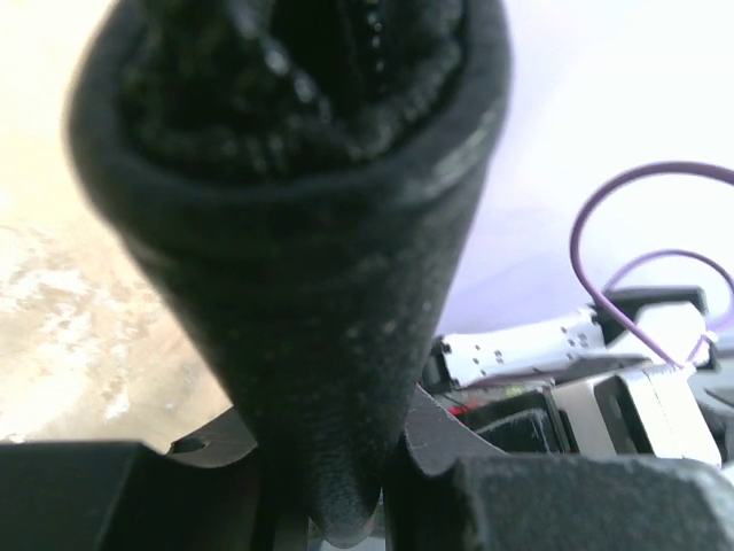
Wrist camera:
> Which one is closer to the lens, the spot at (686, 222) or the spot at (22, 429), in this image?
the spot at (22, 429)
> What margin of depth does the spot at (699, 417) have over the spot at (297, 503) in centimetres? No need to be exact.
~8 cm
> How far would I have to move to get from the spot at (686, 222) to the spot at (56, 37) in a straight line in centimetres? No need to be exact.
~86 cm
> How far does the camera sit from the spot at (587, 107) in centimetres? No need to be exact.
~69 cm
